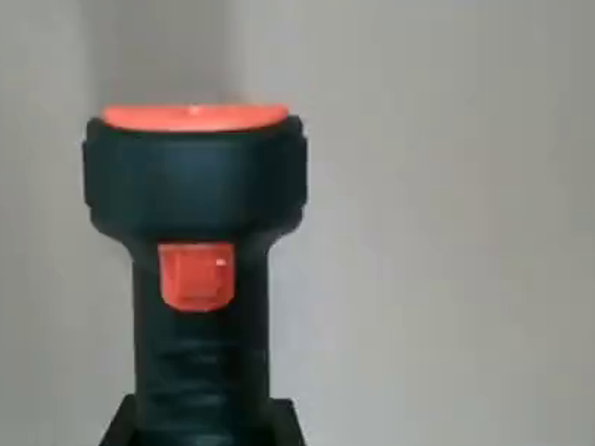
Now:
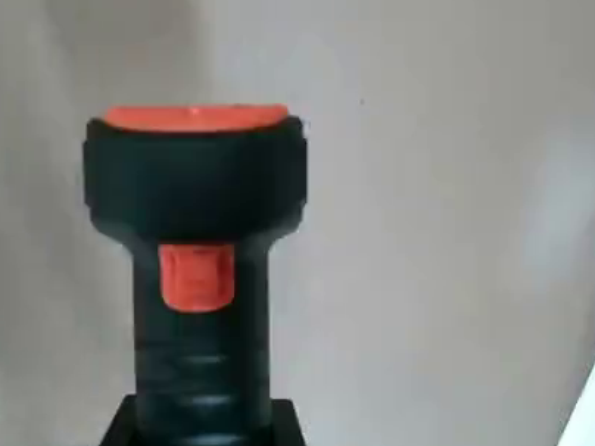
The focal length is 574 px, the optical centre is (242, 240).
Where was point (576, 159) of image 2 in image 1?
out of view
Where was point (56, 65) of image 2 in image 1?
[69, 397]
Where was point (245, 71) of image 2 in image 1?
hidden
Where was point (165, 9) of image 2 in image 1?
hidden
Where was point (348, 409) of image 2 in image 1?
out of view
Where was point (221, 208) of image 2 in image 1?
moved
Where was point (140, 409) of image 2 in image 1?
on the gripper
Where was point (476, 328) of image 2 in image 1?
out of view
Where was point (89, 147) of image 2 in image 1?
on the gripper
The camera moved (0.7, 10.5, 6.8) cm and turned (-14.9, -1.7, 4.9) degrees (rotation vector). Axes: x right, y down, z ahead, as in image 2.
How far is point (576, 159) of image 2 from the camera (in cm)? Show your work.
Match in image 1: out of view, so can't triangulate
Depth by eye ≈ 36.5 cm
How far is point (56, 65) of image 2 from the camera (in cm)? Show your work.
Match in image 1: (69, 397)
Lens distortion: small
Corrected for the turn = (69, 397) rotated by (14.9, 1.7, -4.9) degrees = (101, 256)
Shift in y = 256 - 65 = 191 px
Pixels from centre = 256 - 240 = 16 px
Depth = (focal length * move down - pixels from centre * move ahead) / shift = (574 * 10.5 - 16 * 6.8) / 191 = (6027 - 108.8) / 191 = 5918.2 / 191 = 31.0 cm
